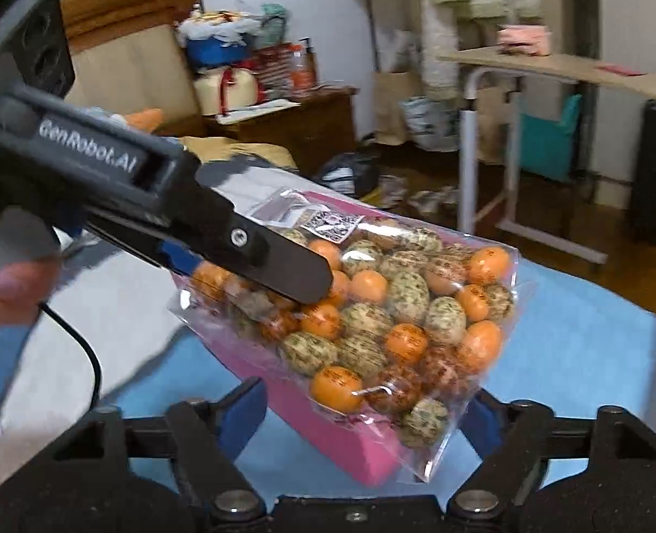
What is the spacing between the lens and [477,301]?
138mm

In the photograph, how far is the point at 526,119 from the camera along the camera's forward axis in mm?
1184

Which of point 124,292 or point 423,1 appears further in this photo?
point 423,1

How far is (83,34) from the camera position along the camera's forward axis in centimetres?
90.8

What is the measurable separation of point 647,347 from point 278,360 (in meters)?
0.419

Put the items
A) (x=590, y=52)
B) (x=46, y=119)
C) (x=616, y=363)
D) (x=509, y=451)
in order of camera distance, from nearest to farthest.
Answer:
(x=509, y=451) → (x=46, y=119) → (x=616, y=363) → (x=590, y=52)

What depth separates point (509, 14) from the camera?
115.9 centimetres

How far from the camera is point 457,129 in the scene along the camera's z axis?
1514mm

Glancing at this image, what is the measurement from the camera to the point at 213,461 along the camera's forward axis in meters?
0.068

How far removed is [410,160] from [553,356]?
5.113 feet

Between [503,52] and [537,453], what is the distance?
1041 mm

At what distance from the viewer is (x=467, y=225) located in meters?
1.036

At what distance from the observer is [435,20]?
111.7cm

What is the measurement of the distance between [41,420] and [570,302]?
686mm

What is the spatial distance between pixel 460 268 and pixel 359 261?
39 millimetres

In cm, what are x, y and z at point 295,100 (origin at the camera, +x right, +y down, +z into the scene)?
(-10.3, -49.6, 114.4)

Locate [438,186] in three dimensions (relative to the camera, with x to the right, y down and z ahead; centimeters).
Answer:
(44.7, -33.3, 160.0)

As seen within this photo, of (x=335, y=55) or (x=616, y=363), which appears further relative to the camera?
(x=335, y=55)

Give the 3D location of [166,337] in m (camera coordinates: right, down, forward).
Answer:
(-0.208, 0.088, 0.488)

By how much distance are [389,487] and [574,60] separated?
1.022 metres

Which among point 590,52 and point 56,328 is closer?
point 56,328

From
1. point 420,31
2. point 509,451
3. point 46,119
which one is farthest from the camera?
point 420,31

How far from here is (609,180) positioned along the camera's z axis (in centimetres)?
133.2
